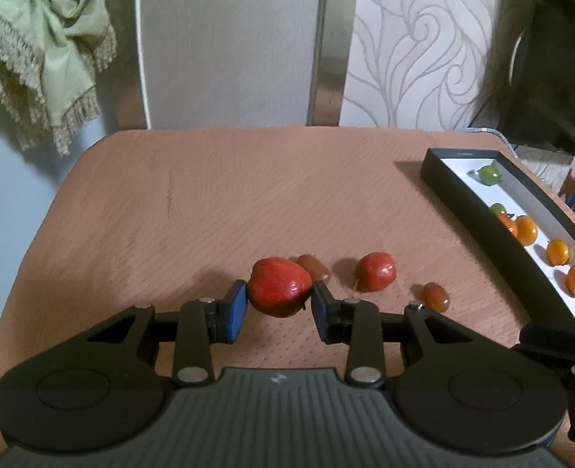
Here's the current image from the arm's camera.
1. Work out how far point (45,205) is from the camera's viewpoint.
16.9 inches
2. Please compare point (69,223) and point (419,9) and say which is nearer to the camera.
point (69,223)
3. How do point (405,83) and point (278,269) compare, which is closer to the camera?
point (278,269)
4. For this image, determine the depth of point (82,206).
10.3 inches
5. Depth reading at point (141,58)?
13.6 inches
